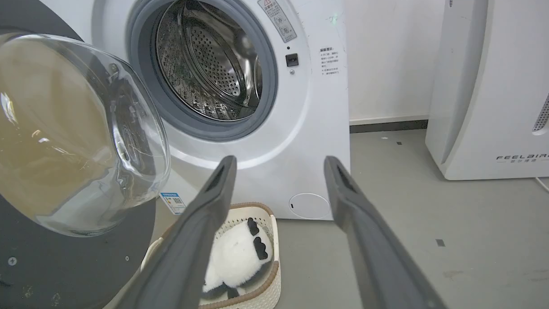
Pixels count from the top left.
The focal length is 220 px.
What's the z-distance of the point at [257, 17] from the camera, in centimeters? That's 38.2 cm.
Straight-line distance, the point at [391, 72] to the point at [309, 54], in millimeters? It's about 615 mm.
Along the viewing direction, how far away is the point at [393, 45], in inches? Maybe 31.0 in.
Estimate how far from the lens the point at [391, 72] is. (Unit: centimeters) 83.9 cm or so.
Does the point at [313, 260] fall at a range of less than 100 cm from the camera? Yes
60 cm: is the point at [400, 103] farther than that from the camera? Yes
